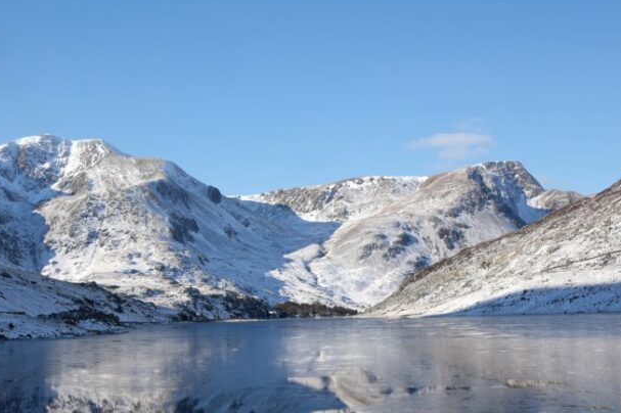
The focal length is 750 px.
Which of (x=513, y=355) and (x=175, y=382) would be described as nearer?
(x=175, y=382)

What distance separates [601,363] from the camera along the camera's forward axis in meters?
46.0

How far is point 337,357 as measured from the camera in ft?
203

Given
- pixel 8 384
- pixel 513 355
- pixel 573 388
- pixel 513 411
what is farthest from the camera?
pixel 513 355

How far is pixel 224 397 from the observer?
37.0 m

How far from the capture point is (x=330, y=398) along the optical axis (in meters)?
36.0

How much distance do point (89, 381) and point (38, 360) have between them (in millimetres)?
19515

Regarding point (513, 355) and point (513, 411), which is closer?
point (513, 411)

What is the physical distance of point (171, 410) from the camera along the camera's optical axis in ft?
108

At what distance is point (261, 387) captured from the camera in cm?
4065

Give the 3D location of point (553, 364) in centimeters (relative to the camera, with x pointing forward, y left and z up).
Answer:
(4696, -1475, -968)

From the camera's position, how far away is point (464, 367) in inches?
1893

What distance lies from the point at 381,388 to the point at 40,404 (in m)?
16.9

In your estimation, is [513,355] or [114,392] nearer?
[114,392]

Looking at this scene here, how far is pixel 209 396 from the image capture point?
37394mm

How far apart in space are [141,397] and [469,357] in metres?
26.8

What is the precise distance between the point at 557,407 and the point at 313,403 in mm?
10400

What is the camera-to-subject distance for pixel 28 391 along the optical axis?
3989cm

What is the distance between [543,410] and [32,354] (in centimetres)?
5264

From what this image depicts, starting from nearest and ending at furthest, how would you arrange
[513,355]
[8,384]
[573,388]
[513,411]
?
1. [513,411]
2. [573,388]
3. [8,384]
4. [513,355]

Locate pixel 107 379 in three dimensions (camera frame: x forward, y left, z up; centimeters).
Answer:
(4559, 1255, -1078)

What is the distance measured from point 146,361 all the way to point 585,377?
35.3 metres

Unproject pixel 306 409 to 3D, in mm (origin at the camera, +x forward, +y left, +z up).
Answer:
(32624, 201, -8855)
